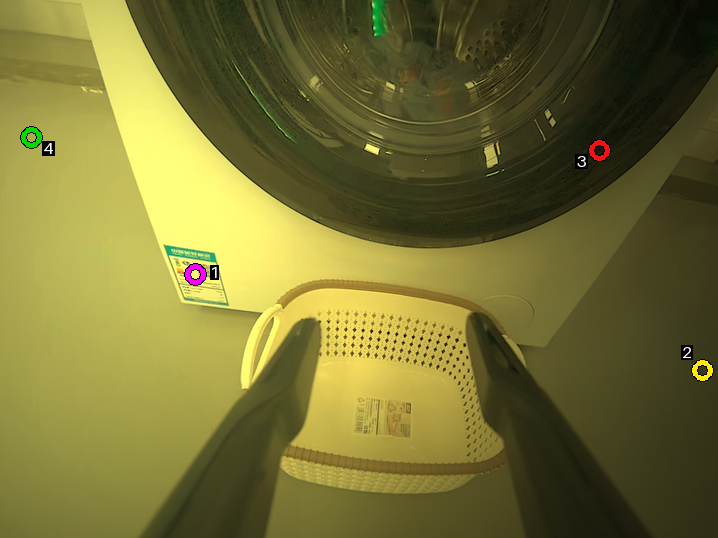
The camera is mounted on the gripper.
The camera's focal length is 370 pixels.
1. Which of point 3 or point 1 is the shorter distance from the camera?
point 3
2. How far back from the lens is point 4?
79.5 cm
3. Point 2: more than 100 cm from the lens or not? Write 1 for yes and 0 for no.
0
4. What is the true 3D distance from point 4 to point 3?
103.4 cm
